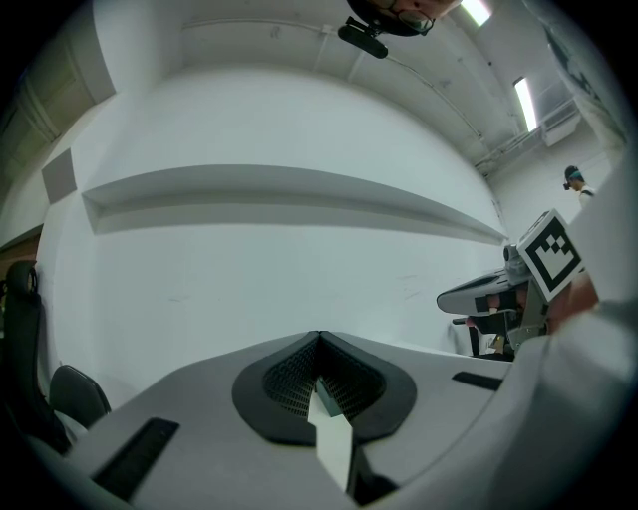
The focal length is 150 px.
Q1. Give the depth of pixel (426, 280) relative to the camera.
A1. roughly 78.1 cm

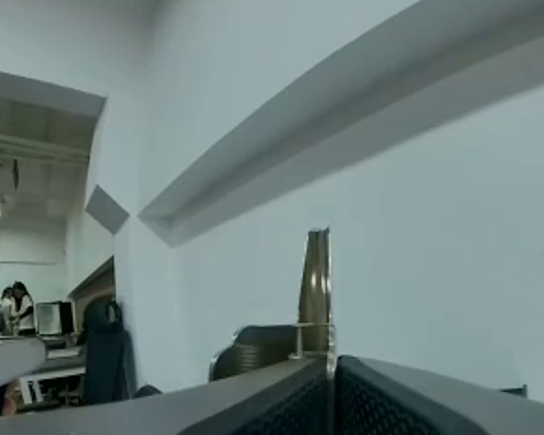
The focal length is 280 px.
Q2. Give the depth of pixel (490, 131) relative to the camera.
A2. roughly 39.3 cm

